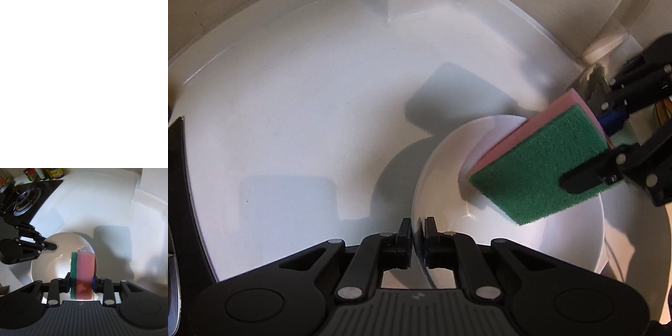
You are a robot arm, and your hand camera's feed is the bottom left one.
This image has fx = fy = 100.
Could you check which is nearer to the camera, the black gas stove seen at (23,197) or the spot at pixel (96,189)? The spot at pixel (96,189).
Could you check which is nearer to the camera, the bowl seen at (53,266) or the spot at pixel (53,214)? The bowl seen at (53,266).
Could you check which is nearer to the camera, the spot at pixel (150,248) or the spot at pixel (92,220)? The spot at pixel (150,248).
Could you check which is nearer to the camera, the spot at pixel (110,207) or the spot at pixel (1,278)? The spot at pixel (110,207).
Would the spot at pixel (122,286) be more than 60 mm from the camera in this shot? Yes.
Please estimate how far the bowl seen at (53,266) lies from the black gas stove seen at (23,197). 409 mm.
